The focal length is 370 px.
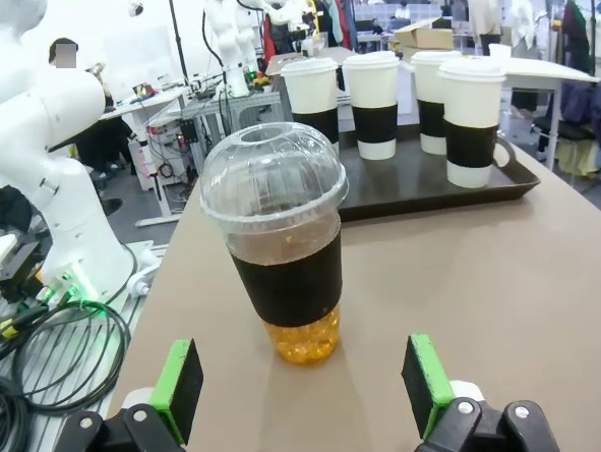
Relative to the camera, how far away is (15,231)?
2.00 metres

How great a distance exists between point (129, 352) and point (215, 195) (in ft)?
0.69

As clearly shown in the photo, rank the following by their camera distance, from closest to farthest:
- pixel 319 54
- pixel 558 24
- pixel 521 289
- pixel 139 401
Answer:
pixel 139 401 < pixel 521 289 < pixel 319 54 < pixel 558 24

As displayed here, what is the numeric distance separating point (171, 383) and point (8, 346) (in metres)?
0.62

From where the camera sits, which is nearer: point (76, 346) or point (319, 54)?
point (76, 346)

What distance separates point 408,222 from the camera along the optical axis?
0.43 metres

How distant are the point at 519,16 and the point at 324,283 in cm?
413.8

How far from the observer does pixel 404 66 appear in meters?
1.62

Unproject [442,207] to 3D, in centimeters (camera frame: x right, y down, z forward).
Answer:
(18.0, -2.5, 44.3)

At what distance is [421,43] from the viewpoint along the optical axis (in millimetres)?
1422

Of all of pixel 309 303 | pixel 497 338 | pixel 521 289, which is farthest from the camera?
pixel 521 289

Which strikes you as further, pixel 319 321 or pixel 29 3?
pixel 29 3

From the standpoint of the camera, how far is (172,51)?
212.4cm

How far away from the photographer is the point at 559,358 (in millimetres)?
230

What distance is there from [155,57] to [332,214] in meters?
2.32

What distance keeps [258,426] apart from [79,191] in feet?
1.63

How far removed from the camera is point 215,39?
2.02 metres

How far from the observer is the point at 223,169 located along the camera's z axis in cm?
20.0

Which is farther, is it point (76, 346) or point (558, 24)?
point (558, 24)

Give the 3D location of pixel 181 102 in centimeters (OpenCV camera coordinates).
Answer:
(-74.6, -77.8, 214.8)

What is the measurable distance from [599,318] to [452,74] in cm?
32.2

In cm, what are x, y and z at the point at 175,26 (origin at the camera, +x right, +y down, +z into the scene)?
(-80.5, -128.3, 204.3)

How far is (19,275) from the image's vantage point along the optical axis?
63.9 cm
